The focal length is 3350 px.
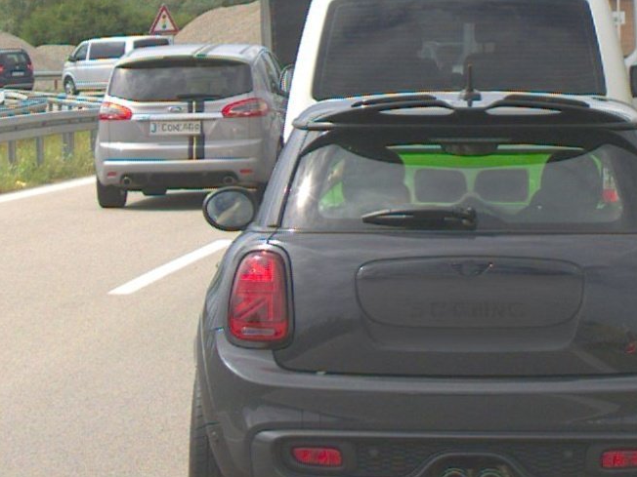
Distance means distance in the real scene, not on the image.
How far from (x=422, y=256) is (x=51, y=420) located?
14.6 ft

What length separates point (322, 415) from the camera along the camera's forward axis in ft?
32.7

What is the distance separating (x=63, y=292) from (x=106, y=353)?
4454mm

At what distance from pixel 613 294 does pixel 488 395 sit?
0.48 meters

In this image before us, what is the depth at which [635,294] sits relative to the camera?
9977mm

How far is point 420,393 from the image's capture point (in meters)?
10.1

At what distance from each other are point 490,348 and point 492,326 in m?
0.07

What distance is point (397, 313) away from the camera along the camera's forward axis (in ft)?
32.5

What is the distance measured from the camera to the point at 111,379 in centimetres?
1604

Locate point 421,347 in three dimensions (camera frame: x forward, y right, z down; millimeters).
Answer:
(10058, 307, 324)

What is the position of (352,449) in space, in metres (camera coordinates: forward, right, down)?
(10.01, 0.10, 0.62)

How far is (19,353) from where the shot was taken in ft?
56.9

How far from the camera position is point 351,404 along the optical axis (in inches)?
391

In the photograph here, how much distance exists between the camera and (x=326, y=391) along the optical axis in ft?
32.7

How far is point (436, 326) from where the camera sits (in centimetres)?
1004

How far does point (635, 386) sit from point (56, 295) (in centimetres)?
1158

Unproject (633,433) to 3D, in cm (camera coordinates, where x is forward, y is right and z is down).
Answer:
(994, 92, 57)

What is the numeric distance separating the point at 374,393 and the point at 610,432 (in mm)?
707
